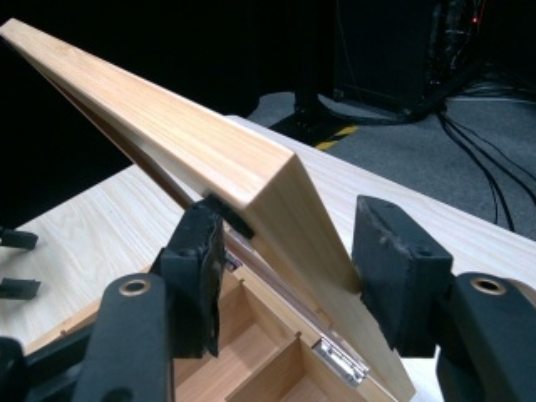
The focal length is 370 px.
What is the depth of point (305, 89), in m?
1.617
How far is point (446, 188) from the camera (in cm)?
131.8
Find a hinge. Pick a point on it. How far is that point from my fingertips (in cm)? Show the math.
Where the fingertips would meet: pixel (287, 221), depth: about 11.2 cm
Hinge: pixel (344, 364), depth: about 24.2 cm
Forward = object depth - fingertip depth = 24.2 - 11.2 = 13.0 cm
Right of the fingertips: about 4.8 cm
Down from the fingertips: about 10.3 cm
Straight-line distance = sqrt(forward^2 + right^2 + down^2) = sqrt(13.0^2 + 4.8^2 + 10.3^2) = 17.3 cm
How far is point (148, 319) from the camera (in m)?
0.059
